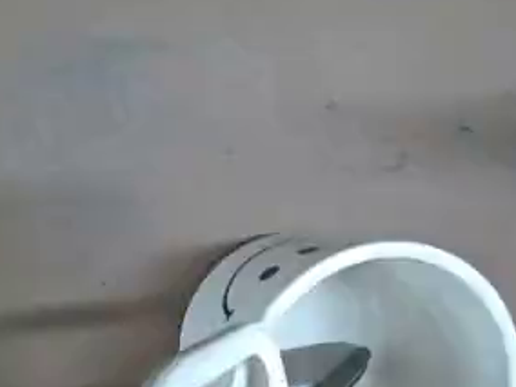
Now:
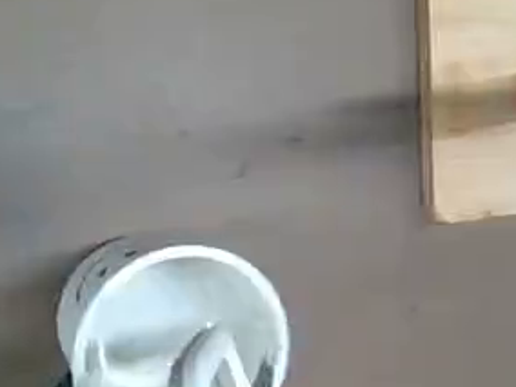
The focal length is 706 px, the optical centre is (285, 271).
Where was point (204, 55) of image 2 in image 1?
[367, 5]
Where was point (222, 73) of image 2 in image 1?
[387, 32]
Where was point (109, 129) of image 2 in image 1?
[236, 87]
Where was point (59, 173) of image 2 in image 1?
[163, 136]
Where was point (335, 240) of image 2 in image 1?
[502, 270]
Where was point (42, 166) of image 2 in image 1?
[144, 124]
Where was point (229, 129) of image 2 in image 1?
[388, 107]
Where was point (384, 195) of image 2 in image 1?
out of view
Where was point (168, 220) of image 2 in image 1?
[296, 217]
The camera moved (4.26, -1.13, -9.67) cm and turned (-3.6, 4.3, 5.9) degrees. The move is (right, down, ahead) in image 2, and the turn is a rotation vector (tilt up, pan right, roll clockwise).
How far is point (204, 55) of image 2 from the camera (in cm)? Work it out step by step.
Same point in image 1: (367, 5)
Lens distortion: small
Without the rotation = (367, 5) rotated by (3.6, -4.3, -5.9) degrees = (285, -50)
Shift in y = -50 − 55 = -105 px
Pixels from centre = -50 − 271 = -321 px
Depth = (focal length × move down − pixels from centre × move ahead) ÷ shift = (706 × (-1.13) − (-321) × (-9.67)) ÷ (-105) = (-797.78 − 3104.07) ÷ (-105) = -3901.85 ÷ (-105) = 37.2 cm
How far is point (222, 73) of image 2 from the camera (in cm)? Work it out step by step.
Same point in image 1: (387, 32)
Lens distortion: small
Without the rotation = (387, 32) rotated by (3.6, -4.3, -5.9) degrees = (308, -23)
Shift in y = -23 − 73 = -96 px
Pixels from centre = -23 − 271 = -294 px
Depth = (focal length × move down − pixels from centre × move ahead) ÷ shift = (706 × (-1.13) − (-294) × (-9.67)) ÷ (-96) = (-797.78 − 2842.98) ÷ (-96) = -3640.76 ÷ (-96) = 37.9 cm
